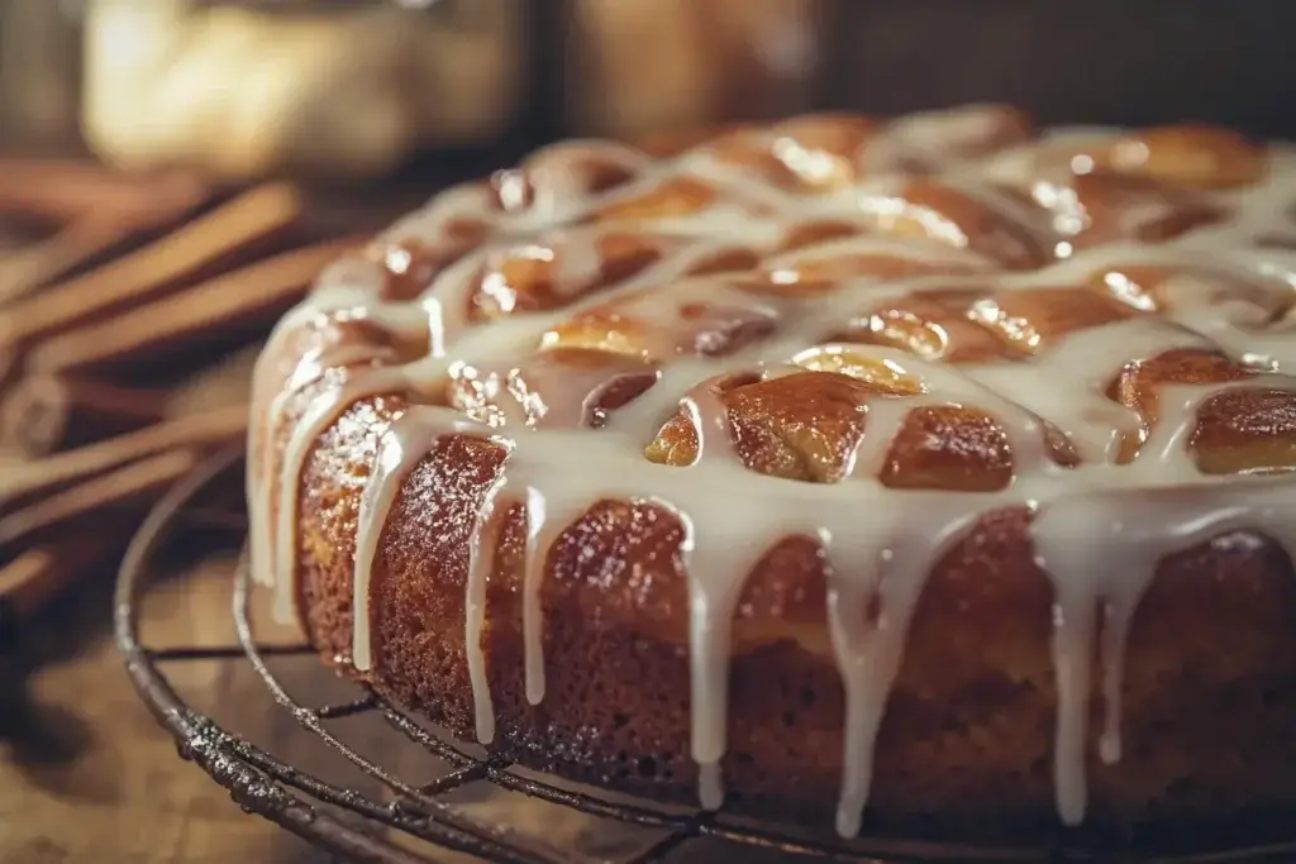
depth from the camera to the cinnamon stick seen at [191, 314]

Its depth is about 45.0 cm.

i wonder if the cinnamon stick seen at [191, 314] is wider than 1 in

no

